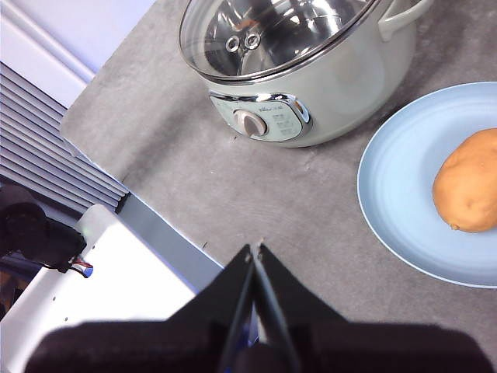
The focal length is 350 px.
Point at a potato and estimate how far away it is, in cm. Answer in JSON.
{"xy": [464, 186], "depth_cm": 27.9}
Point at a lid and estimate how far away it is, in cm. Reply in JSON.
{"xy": [231, 39], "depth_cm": 44.8}
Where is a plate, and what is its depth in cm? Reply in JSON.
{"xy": [404, 155], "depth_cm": 36.5}
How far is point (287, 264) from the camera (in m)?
0.379
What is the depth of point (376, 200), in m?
0.354
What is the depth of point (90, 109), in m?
0.731
